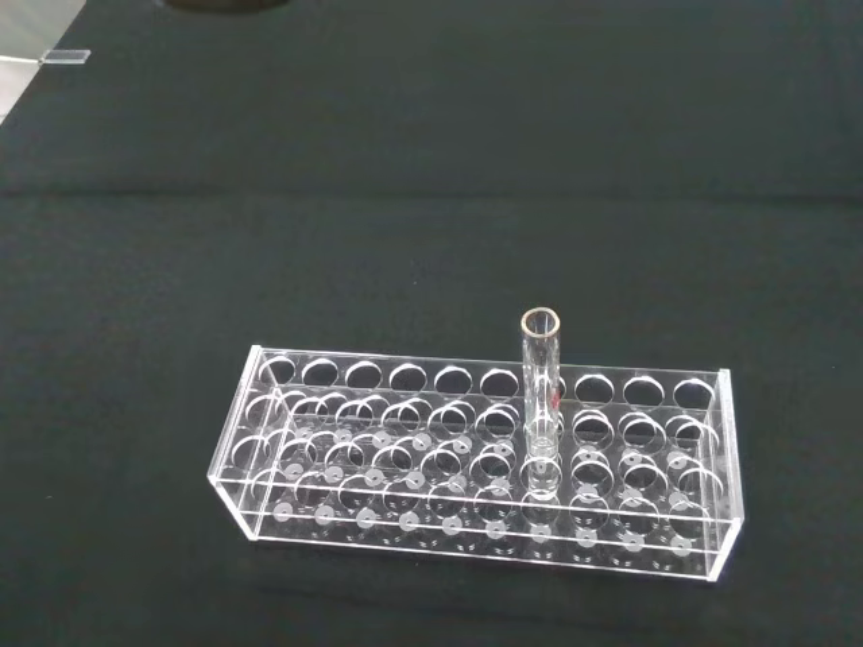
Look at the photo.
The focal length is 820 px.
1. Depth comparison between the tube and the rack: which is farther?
the rack
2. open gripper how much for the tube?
1.6 cm
